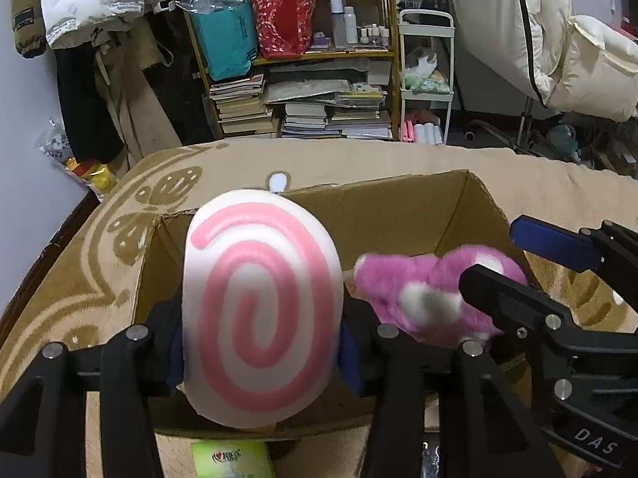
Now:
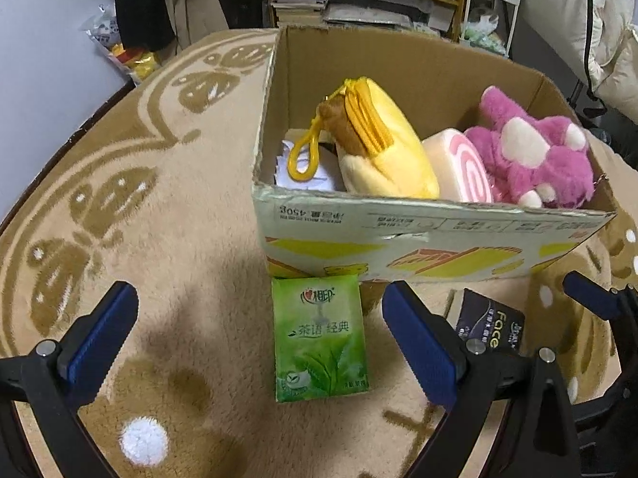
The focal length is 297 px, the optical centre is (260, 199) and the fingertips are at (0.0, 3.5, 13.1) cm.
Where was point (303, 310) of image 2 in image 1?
[216, 467]
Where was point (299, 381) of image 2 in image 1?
out of view
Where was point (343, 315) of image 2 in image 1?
[250, 469]
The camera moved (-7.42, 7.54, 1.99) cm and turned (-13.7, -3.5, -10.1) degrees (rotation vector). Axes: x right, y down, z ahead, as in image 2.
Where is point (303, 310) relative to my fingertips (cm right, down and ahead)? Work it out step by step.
In image 1: (216, 467)
Lens distortion: too large to triangulate
Depth by eye ~ 16.0 cm
Right of the camera ~ 2.5 cm
Down from the camera ~ 6.3 cm
Offset = (right, down, depth) - fingertips = (2.5, 6.3, 16.0) - (0.0, 3.5, 13.1) = (2.5, 2.8, 2.9) cm
Between the fingers? no
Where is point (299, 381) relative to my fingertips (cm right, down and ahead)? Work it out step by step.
In image 1: out of view, so can't triangulate
Depth by eye ~ 13.9 cm
Right of the camera ~ 2.2 cm
Down from the camera ~ 10.0 cm
Offset = (right, down, depth) - fingertips = (2.2, 10.0, 13.9) - (0.0, 3.5, 13.1) = (2.2, 6.5, 0.8) cm
Between the fingers? no
